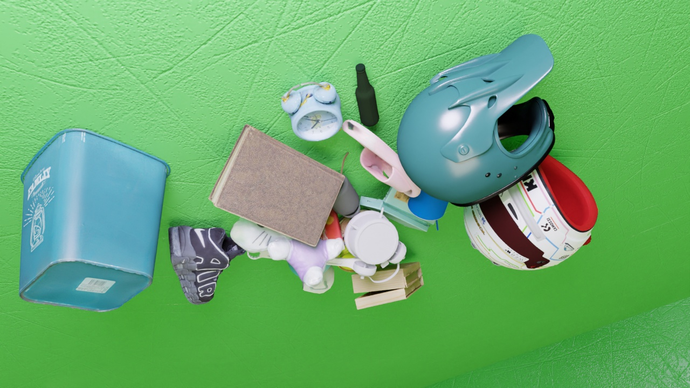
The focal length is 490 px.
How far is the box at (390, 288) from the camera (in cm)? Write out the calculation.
Edge pixels: (353, 292), (423, 277)
Actual span across the view: about 17.8 cm
Apparent span = sqrt((423 - 353)^2 + (292 - 277)^2) = 72 px
Distance from the camera = focal length * actual span / apparent span = 490 * 17.8 / 72 = 121.1 cm
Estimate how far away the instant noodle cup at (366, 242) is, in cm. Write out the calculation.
Edge pixels: (369, 210), (369, 266)
Actual span across the view: about 12.9 cm
Apparent span = 266 - 210 = 56 px
Distance from the camera = focal length * actual span / apparent span = 490 * 12.9 / 56 = 112.9 cm
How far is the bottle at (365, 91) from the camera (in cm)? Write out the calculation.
Edge pixels: (359, 63), (371, 126)
Actual span across the view: about 10.3 cm
Apparent span = sqrt((371 - 359)^2 + (126 - 63)^2) = 64 px
Distance from the camera = focal length * actual span / apparent span = 490 * 10.3 / 64 = 78.9 cm
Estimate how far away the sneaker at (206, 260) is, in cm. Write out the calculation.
Edge pixels: (202, 228), (202, 303)
Actual span across the view: about 16.8 cm
Apparent span = 303 - 228 = 75 px
Distance from the camera = focal length * actual span / apparent span = 490 * 16.8 / 75 = 109.8 cm
